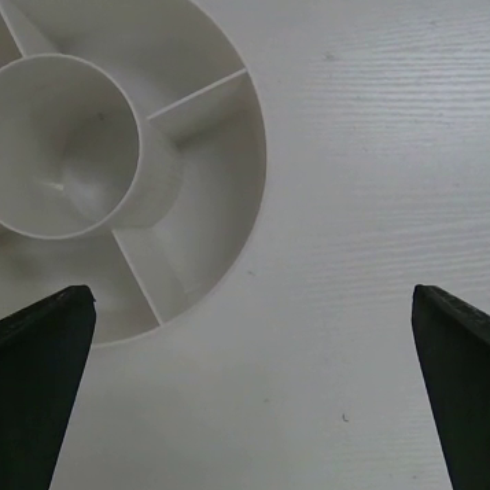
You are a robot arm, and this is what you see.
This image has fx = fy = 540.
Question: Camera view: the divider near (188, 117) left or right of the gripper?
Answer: left

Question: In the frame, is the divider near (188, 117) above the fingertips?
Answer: yes

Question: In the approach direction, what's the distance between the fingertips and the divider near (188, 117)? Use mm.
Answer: 105 mm

